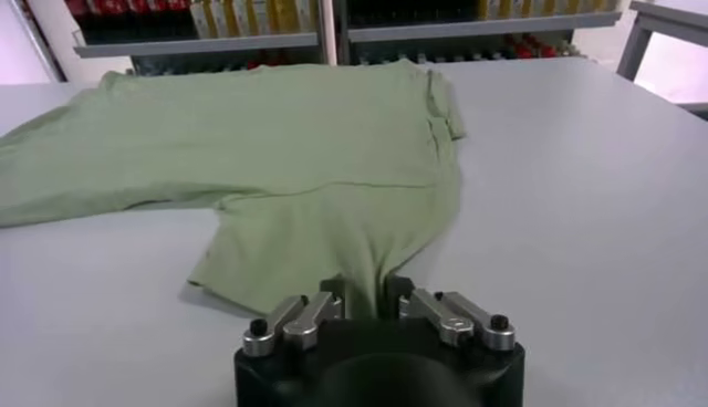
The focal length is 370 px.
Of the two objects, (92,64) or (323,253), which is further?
(92,64)

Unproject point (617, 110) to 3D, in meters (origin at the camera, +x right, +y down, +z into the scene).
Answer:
(0.307, -0.116, 0.431)

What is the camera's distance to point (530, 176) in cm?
33.2

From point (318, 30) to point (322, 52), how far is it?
8.5 centimetres

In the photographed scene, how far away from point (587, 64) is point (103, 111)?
73.8 cm

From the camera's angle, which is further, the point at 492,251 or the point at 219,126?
the point at 219,126

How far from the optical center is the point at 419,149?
0.37 meters

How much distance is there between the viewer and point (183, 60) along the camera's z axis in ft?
5.01

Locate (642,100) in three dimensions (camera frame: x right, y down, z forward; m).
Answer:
(0.350, -0.133, 0.449)

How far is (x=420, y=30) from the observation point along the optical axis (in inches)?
47.70

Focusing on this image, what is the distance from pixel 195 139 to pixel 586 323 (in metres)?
0.41

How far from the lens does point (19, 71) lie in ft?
6.58

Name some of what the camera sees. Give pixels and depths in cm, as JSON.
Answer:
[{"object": "shirt", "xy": [277, 155], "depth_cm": 38.0}]

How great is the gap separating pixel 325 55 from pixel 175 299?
1.11m

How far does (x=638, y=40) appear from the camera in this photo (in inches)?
41.09

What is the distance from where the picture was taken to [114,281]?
25.1cm

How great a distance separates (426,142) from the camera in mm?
384

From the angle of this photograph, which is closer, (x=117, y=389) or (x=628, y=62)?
(x=117, y=389)
